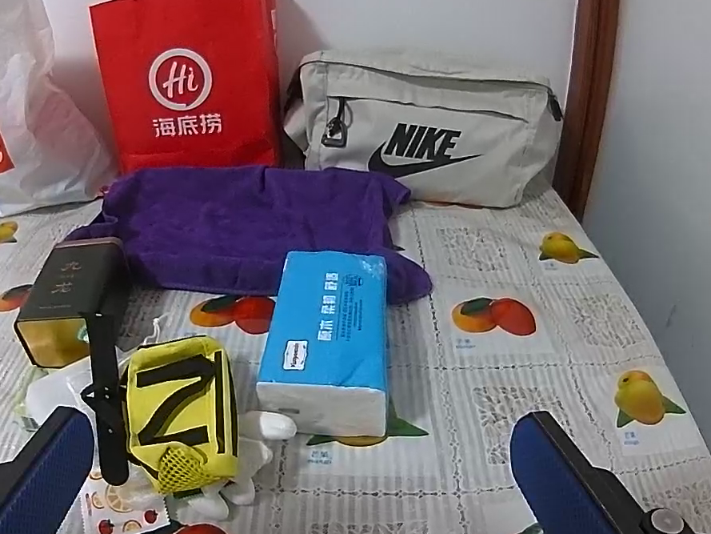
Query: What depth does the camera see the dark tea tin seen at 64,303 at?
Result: approx. 380 millimetres
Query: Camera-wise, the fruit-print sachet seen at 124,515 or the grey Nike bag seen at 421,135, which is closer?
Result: the fruit-print sachet
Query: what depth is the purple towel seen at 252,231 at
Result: approx. 571 millimetres
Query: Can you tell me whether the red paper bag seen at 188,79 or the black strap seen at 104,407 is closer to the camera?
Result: the black strap
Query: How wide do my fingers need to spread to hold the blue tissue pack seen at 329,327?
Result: approx. 85 millimetres
